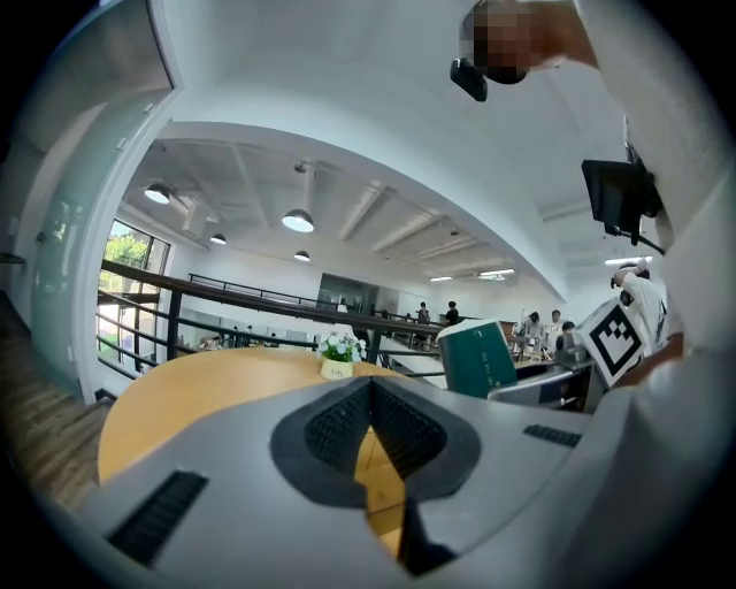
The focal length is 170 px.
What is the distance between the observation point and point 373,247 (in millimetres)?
5894

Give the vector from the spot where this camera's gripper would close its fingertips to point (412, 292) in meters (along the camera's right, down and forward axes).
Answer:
(1.590, -0.042, 5.888)

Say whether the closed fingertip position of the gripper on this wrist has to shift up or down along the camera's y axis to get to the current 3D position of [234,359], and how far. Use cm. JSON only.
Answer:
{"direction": "down", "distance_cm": 19.3}

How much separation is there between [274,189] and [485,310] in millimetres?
6788

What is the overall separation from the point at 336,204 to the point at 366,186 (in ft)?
3.40

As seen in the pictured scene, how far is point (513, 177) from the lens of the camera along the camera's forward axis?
1895 millimetres

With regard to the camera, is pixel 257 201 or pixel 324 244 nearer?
pixel 257 201

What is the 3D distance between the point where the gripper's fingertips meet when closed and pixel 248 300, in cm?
93.5

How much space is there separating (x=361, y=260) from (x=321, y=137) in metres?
5.19

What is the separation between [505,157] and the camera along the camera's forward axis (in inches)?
71.36

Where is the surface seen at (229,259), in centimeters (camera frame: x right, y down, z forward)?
(-431.9, -104.0, 457.0)

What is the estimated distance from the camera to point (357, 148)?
3.186 ft

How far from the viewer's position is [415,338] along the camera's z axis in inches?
195.15

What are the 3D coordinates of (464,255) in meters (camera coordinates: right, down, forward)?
(2.942, -1.109, 4.803)

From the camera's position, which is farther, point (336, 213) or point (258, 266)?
point (258, 266)

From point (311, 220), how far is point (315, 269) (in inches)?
135.50

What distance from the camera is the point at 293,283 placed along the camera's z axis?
17.623ft

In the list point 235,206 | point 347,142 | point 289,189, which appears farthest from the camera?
point 235,206

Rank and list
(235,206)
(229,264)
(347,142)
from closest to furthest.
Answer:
(347,142) < (235,206) < (229,264)

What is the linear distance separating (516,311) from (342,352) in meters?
5.78

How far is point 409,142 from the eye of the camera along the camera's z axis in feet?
3.83

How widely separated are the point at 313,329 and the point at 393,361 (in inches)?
107.55

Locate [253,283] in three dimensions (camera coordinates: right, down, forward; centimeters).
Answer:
(-356.3, -28.0, 488.9)

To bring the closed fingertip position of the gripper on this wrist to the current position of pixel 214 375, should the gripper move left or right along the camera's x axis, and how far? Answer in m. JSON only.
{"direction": "left", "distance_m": 0.450}

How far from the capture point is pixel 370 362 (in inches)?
43.74

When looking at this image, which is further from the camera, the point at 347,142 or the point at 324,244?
the point at 324,244

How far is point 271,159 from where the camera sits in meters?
2.52
